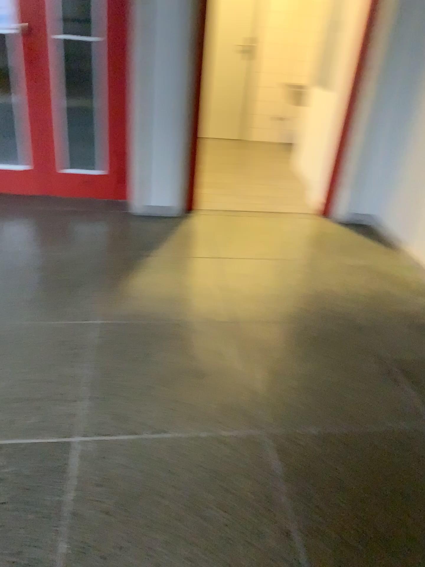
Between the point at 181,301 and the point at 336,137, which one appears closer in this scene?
the point at 181,301

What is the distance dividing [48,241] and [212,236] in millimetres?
1046

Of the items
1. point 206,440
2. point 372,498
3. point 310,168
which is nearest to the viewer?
point 372,498

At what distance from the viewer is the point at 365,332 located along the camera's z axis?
2.34 meters

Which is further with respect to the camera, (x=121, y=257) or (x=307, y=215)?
(x=307, y=215)

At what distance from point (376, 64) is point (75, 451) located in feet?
9.67

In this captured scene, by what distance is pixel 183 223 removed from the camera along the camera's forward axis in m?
3.32

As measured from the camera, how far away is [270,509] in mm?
1447

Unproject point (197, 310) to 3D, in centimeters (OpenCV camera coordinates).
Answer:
(-7, 17, 237)

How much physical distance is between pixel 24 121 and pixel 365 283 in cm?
250

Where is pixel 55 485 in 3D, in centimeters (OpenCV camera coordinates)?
(-48, 64, 146)

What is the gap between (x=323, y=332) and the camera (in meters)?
2.31

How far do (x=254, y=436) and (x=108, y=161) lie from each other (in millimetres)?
2413

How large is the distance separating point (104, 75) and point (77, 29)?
312 millimetres

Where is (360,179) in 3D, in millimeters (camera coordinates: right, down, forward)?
(1105, -725, 3475)

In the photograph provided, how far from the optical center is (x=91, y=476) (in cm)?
149

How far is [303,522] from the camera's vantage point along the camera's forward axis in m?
1.42

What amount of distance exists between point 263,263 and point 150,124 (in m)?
1.19

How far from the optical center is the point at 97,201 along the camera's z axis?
350 cm

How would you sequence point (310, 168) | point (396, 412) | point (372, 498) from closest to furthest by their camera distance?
point (372, 498) < point (396, 412) < point (310, 168)

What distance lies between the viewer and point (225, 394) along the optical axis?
187 centimetres

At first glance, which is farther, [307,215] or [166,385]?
[307,215]

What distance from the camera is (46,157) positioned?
3.35m
